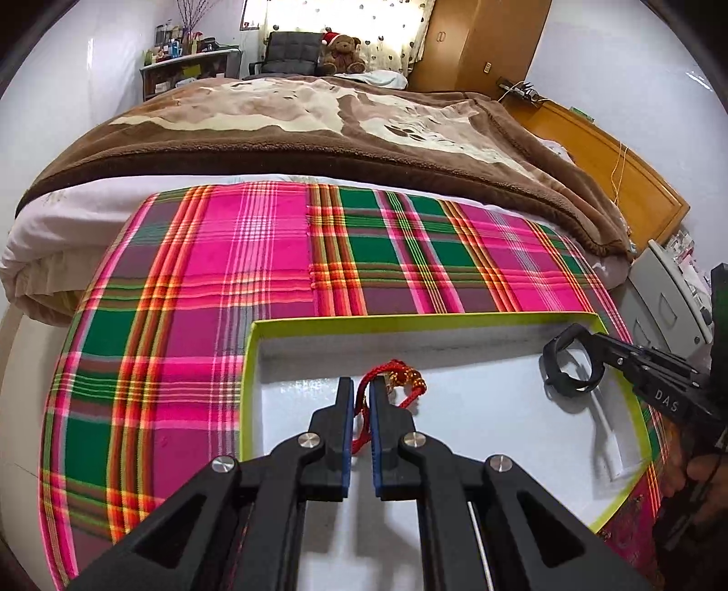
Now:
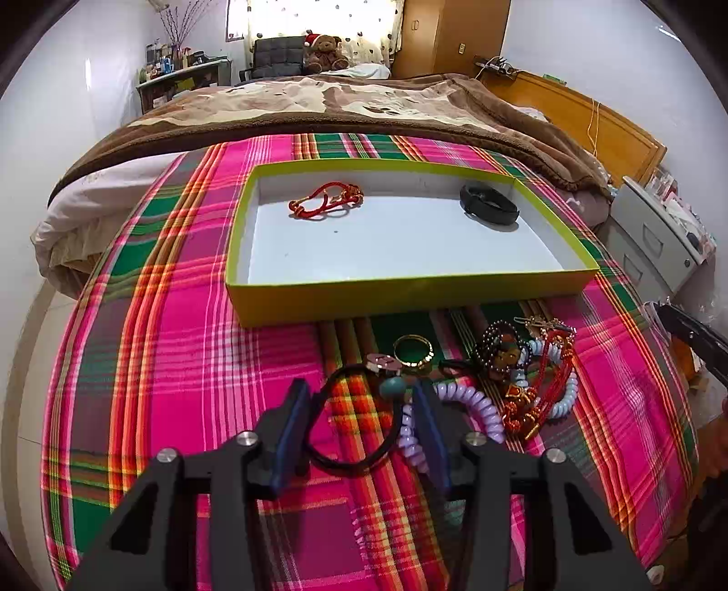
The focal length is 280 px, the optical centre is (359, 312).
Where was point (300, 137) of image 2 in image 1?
[320, 193]
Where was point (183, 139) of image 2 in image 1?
[164, 157]
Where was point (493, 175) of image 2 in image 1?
[578, 315]
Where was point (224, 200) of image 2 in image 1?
[202, 350]
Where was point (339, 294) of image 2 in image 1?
out of view
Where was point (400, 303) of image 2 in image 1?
out of view
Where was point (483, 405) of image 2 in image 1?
out of view
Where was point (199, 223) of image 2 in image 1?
[168, 408]
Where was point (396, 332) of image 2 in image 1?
out of view
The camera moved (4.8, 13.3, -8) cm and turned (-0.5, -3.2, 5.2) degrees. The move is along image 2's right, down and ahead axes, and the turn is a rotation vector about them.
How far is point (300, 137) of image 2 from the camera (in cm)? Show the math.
Same point in image 1: (320, 193)
Lens distortion: too large to triangulate
Depth by eye ≈ 33.5 cm
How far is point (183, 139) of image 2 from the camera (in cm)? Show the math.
Same point in image 1: (164, 157)
Lens distortion: too large to triangulate
Depth by eye ≈ 39.0 cm
